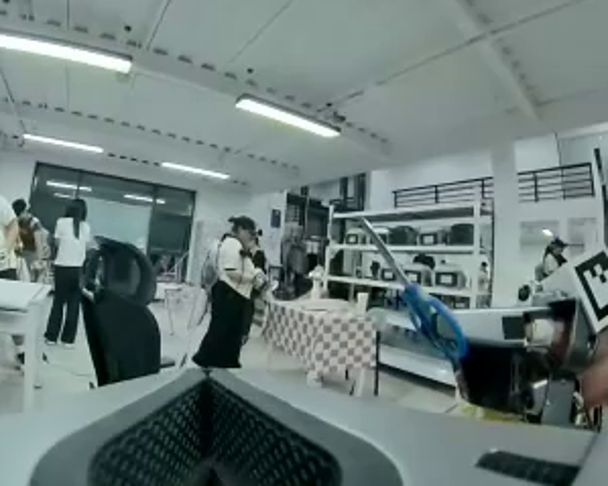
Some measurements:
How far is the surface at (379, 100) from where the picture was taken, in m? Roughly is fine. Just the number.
3.1
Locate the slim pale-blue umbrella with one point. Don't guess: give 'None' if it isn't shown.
None
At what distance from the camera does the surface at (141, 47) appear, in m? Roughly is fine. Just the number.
2.0
